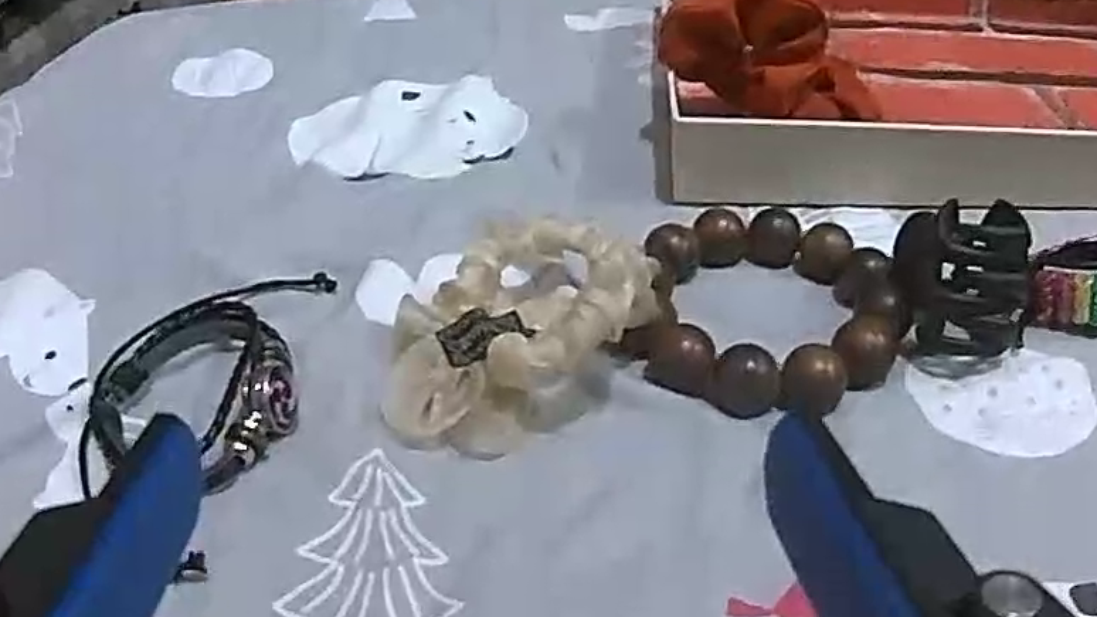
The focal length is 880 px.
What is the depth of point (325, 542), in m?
0.196
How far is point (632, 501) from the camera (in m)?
0.201
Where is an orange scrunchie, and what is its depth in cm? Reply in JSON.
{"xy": [756, 46], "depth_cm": 33.1}
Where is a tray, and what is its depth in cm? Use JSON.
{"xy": [1039, 91], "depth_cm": 38.8}
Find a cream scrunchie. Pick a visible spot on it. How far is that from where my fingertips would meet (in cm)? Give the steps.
Where the fingertips would meet: at (475, 408), depth ≈ 13.1 cm
Cream scrunchie: at (527, 386), depth ≈ 23.4 cm
Forward = object depth − fingertip depth = 23.4 − 13.1 = 10.3 cm
Right of the fingertips ≈ 1.4 cm
Down from the fingertips ≈ 2.1 cm
Distance = √(forward² + right² + down²) = √(10.3² + 1.4² + 2.1²) = 10.6 cm
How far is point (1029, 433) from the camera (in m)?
0.198
